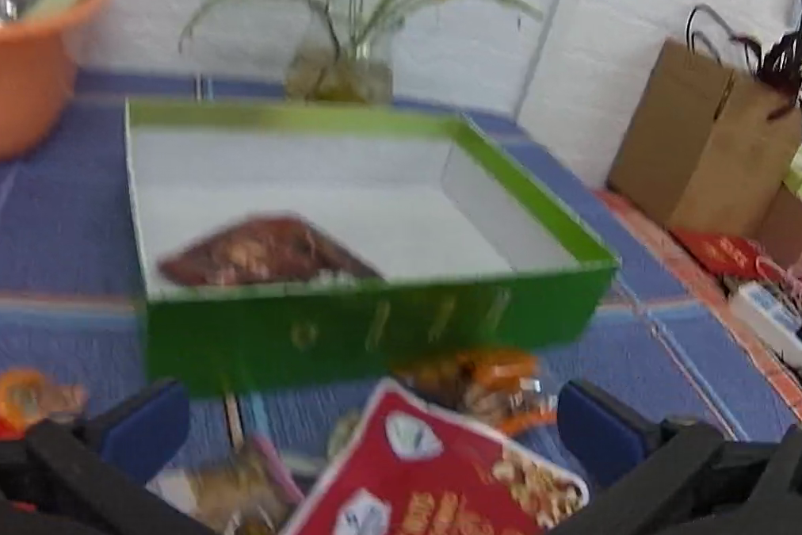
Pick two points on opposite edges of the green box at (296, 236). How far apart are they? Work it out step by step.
Actual size ~ 28.8 cm
Endpoints: (139, 249), (573, 215)
Size in the image = sqrt((573 - 139)**2 + (249 - 215)**2) = 435 px
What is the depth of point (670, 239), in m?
0.768
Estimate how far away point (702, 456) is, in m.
0.078
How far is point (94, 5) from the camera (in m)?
0.383
